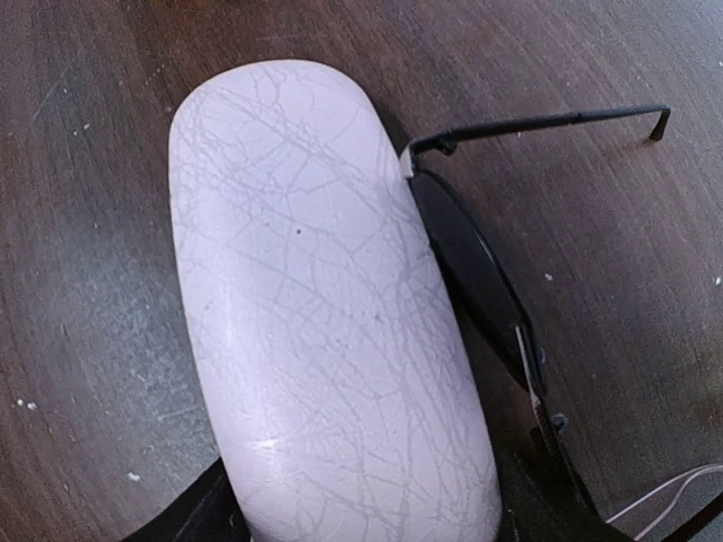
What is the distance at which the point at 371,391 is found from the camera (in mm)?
76

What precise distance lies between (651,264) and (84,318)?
0.728ft

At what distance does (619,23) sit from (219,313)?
0.806 ft

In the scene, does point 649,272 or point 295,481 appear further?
point 649,272

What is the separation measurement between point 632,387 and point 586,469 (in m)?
0.037

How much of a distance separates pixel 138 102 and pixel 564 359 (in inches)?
7.35

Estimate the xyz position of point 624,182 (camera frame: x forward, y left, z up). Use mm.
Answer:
(137, -111, 37)

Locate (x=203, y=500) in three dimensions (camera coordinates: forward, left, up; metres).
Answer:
(0.067, 0.035, -0.050)

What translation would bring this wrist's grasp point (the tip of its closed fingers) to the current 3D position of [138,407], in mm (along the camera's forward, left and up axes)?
(14, 77, 9)

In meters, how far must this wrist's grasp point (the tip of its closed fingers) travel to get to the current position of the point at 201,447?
0.057

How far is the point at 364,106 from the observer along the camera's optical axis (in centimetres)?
10.7

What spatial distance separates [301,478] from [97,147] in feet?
0.444

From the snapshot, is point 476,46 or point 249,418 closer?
point 249,418

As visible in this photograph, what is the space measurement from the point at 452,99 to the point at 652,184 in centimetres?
10.2

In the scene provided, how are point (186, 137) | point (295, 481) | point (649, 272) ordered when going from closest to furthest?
point (295, 481) → point (186, 137) → point (649, 272)

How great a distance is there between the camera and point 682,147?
146 millimetres

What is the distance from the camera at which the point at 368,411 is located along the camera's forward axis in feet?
0.244

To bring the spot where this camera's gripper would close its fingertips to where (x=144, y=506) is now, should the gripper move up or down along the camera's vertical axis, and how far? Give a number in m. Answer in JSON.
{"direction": "down", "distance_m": 0.029}

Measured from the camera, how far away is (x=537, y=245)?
12.7 centimetres

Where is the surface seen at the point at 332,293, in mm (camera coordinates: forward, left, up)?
(81, 7, -5)

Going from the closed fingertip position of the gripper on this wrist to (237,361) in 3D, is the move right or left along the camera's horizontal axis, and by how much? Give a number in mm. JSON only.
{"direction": "left", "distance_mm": 28}

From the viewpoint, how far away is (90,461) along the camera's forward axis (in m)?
0.100

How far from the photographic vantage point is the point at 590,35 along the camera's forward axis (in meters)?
0.150

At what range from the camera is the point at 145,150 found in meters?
0.119

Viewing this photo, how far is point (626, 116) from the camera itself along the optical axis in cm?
14.3

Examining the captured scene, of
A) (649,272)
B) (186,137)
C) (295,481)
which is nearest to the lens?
(295,481)
